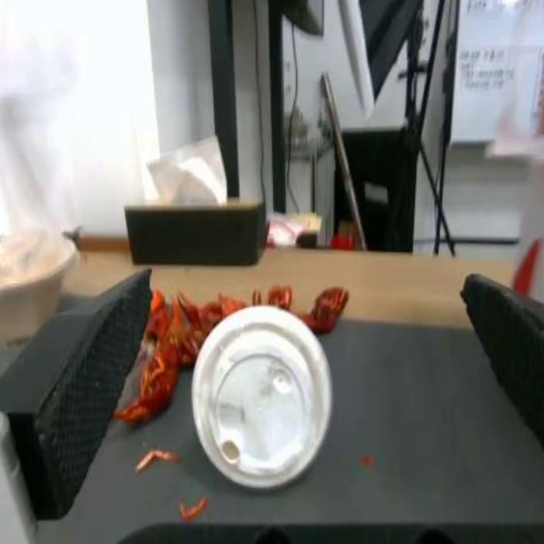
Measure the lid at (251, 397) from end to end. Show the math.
True span ≈ 9.0 cm
Opposite edges: (191, 397), (332, 397)
Apparent span = 332 - 191 = 141 px
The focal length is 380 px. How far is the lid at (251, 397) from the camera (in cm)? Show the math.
Distance from the camera = focal length · true span / apparent span = 380 · 9.0 / 141 = 24.3 cm
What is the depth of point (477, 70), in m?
2.155
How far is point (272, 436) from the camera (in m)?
0.235
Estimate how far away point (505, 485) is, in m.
0.245
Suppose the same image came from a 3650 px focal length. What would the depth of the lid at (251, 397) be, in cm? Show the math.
Distance from the camera = focal length · true span / apparent span = 3650 · 9.0 / 141 = 233.0 cm
